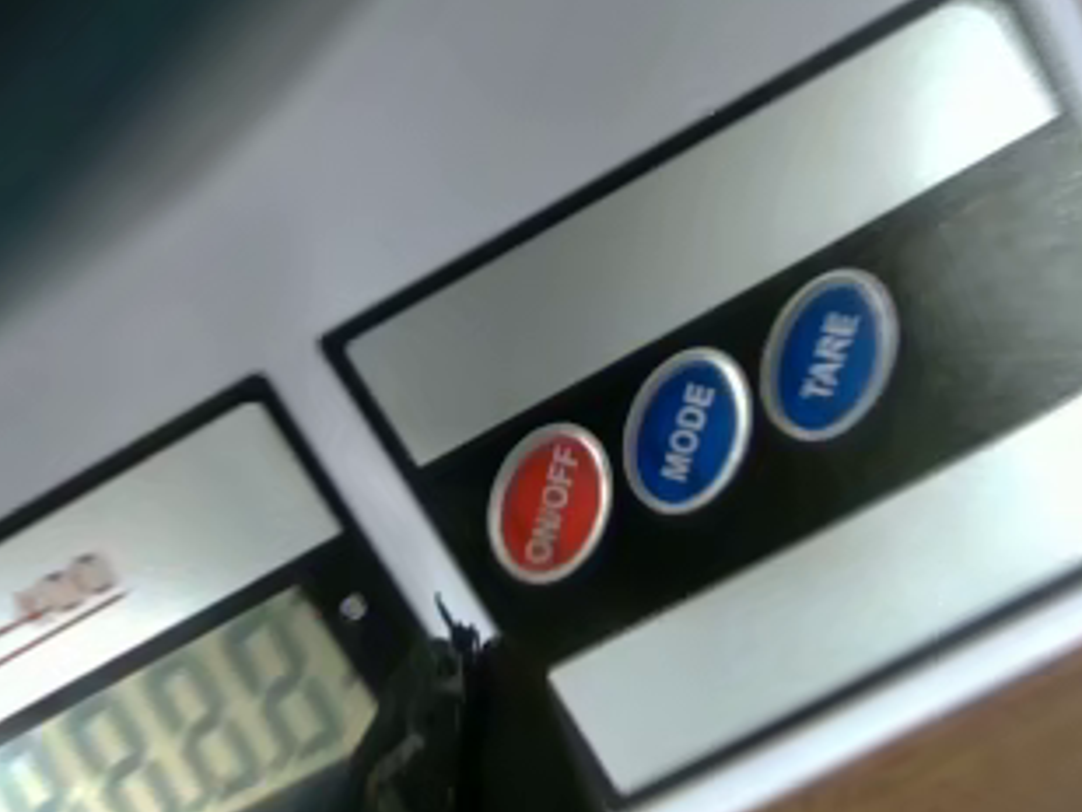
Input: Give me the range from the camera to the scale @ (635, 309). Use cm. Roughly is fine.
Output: Approximately 10 centimeters.
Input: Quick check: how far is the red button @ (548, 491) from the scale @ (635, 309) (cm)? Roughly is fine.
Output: Approximately 2 centimeters.
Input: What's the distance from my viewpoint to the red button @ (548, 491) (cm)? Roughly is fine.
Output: Approximately 11 centimeters.
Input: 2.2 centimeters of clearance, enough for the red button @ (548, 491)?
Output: Yes.
